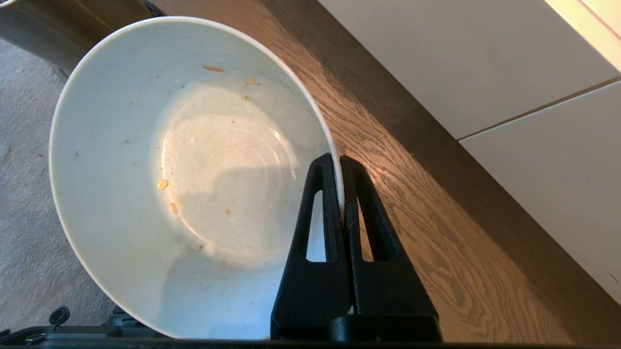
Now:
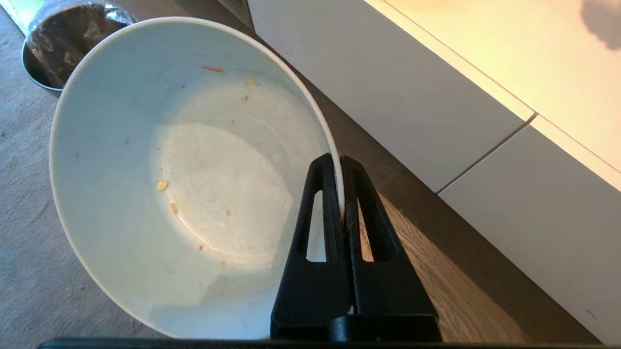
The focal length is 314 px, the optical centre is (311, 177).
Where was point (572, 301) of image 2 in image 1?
[596, 263]
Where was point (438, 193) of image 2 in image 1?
[460, 140]
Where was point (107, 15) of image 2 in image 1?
out of view
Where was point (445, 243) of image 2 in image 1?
[458, 190]
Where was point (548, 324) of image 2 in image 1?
[555, 273]
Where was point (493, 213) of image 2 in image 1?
[526, 169]
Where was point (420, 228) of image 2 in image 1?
[432, 173]
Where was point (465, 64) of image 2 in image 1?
out of view
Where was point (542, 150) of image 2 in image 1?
out of view
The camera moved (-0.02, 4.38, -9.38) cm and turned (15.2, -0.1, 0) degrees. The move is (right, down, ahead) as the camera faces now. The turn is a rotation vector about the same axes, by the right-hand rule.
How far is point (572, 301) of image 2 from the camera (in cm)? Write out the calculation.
Same point in image 1: (596, 263)
Lens distortion: small
Without the rotation = (596, 263) rotated by (-15.2, 0.1, 0) degrees = (631, 362)
Parallax in y = 362 − 301 = 61 px
Pixels from centre = 362 − 177 = 185 px
Depth = (focal length × move down − pixels from centre × move ahead) / parallax = (314 × 4.38 − 185 × (-9.38)) / 61 = (1375.32 − (-1735.3)) / 61 = 3110.62 / 61 = 51.0 cm
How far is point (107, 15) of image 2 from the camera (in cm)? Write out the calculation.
Same point in image 1: out of view, so can't triangulate
Depth ≈ 55.9 cm
